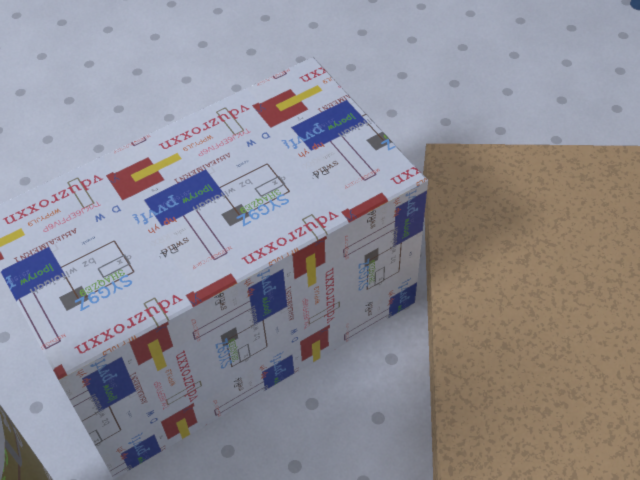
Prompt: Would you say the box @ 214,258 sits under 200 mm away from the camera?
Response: No

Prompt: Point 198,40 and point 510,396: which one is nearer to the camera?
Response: Point 510,396

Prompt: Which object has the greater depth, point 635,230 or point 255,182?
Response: Point 635,230

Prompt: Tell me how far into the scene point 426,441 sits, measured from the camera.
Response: About 331 mm

